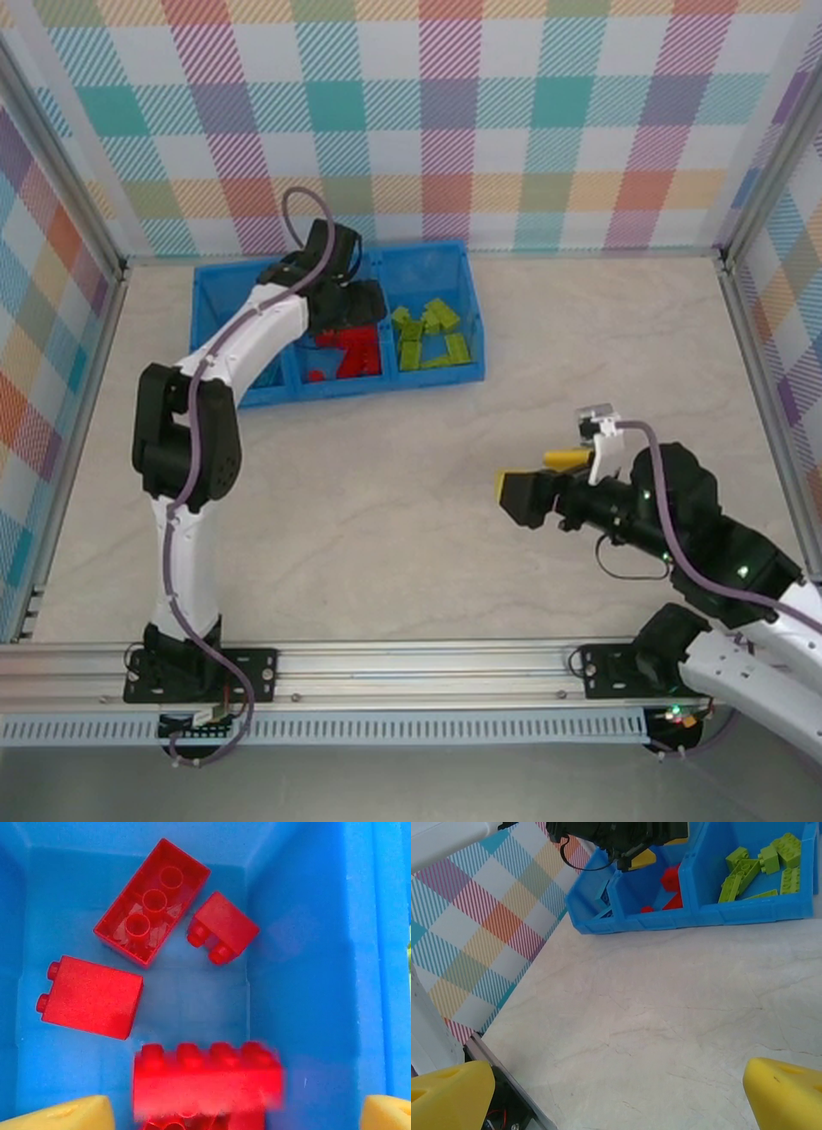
**Question:** Relative to my fingertips, how far to the side is the long red lego at (x=208, y=1077)?
**Answer:** Left 0.012m.

**Question:** After a 0.03m push forward along its pointing axis, is the end effector still shy of the long red lego at (x=208, y=1077)?
a. No
b. Yes
**Answer:** b

